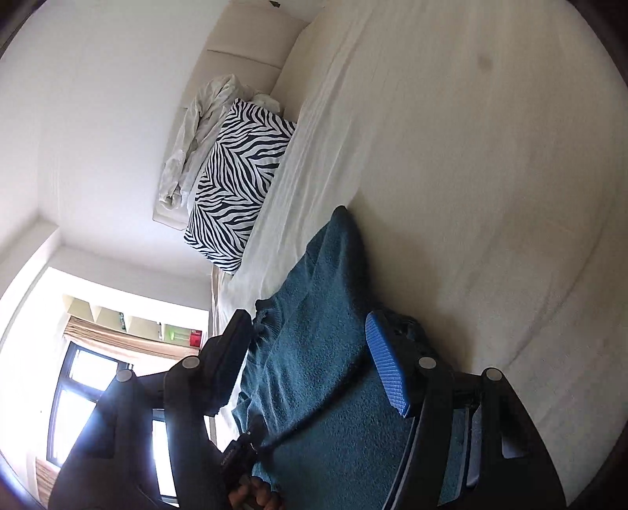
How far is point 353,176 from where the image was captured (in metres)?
0.261

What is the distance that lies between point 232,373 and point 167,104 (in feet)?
6.686

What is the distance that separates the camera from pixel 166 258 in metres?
2.175

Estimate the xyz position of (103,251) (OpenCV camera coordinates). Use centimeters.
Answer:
(-214.7, -2.0, 191.4)

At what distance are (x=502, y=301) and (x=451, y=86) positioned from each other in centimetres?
17.3

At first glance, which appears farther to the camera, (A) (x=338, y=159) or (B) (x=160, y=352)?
(B) (x=160, y=352)

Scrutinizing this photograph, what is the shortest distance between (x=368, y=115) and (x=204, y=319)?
7.867 ft

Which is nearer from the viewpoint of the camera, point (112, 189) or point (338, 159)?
point (338, 159)

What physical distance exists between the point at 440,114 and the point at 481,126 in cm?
4.5

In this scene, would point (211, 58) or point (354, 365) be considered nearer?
point (354, 365)

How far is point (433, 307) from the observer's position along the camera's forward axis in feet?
0.452

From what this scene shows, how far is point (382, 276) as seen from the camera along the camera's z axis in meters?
0.188

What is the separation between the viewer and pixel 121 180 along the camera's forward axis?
160.0 cm

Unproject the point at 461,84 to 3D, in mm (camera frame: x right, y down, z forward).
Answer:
(126, -138, 131)

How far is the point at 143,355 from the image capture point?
2.110 metres

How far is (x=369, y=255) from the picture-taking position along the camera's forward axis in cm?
20.9

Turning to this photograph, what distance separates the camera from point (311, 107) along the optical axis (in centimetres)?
47.9
